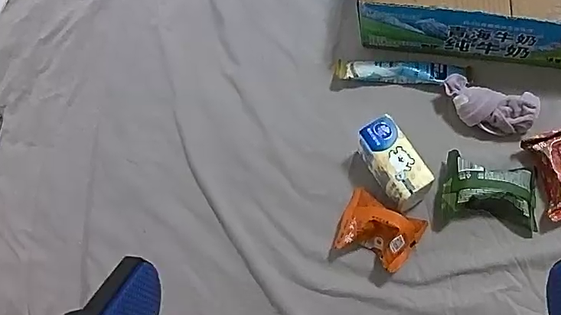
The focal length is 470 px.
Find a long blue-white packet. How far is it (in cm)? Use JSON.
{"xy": [399, 70], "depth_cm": 56.9}
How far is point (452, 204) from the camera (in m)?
0.504
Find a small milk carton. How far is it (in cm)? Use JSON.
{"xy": [393, 162], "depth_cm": 49.6}
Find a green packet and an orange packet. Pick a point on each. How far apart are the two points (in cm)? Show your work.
Green packet: at (487, 193), depth: about 50.5 cm
Orange packet: at (376, 229), depth: about 49.0 cm
Difference in the image plane: about 13.0 cm
Depth difference = 50.5 - 49.0 = 1.5 cm
Straight-line distance = sqrt(difference in the image plane^2 + depth difference^2) = sqrt(13.0^2 + 1.5^2) = 13.1 cm
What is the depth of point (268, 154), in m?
0.525
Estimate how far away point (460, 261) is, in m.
0.481
